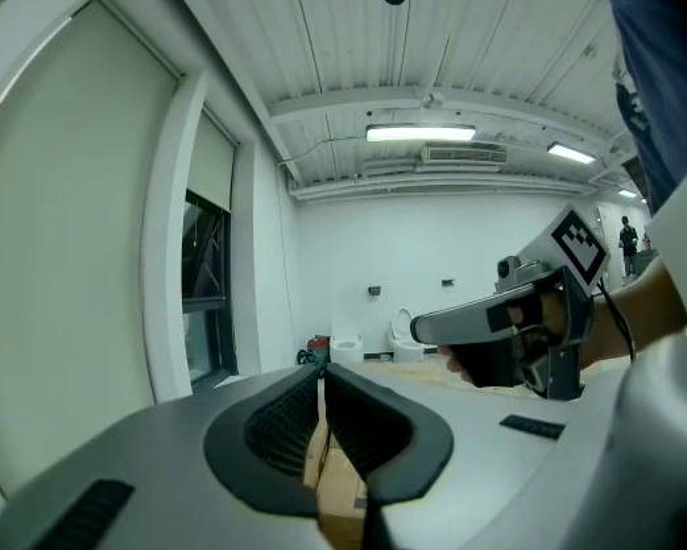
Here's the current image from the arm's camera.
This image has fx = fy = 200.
- Of the surface at (199, 314) and the surface at (356, 315), which has the smaller depth?
= surface at (199, 314)
- Is the distance from the camera to the surface at (315, 222) smaller than the distance from the camera to the surface at (398, 114)?
= No
- Let me know how far beyond the surface at (282, 290) the surface at (335, 240) sits along the viewing direction. Answer in m. Digits only.
= 0.9
